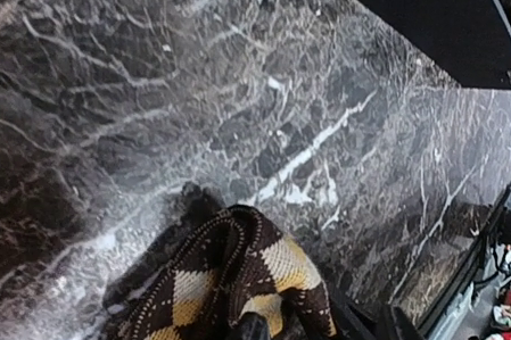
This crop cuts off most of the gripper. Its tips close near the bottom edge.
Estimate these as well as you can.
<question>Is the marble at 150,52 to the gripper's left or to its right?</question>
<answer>Left, I think.</answer>
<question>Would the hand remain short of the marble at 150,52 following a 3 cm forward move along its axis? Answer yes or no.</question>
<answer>yes</answer>
